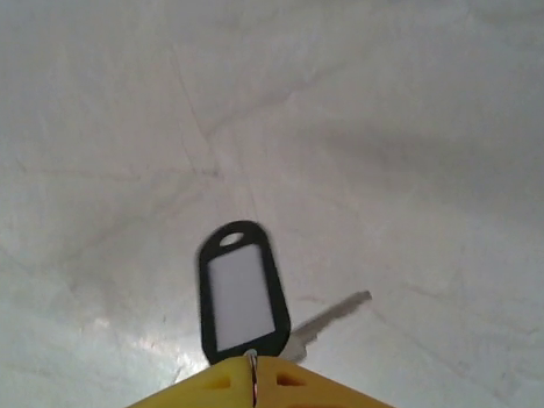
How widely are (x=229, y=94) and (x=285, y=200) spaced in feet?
0.164

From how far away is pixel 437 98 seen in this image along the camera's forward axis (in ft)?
0.580

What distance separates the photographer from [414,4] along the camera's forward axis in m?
0.176

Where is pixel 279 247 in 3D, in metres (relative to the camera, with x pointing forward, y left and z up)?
(0.191, -0.003, -0.018)

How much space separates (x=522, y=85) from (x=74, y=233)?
196 mm

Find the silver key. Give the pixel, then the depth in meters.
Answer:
(331,319), 0.189 meters

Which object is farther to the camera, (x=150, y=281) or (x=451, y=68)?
(x=150, y=281)

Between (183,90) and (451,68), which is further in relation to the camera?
(183,90)

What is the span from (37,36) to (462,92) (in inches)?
7.34

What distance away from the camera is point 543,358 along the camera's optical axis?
0.573 ft

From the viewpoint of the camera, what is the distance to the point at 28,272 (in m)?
0.215

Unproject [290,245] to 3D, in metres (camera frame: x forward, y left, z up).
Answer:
(0.190, -0.007, -0.017)

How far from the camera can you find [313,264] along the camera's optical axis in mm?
189

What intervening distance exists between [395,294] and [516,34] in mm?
106

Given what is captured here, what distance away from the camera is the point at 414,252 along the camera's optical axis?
181 millimetres

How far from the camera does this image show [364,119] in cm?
18.2

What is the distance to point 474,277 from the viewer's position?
0.178 meters
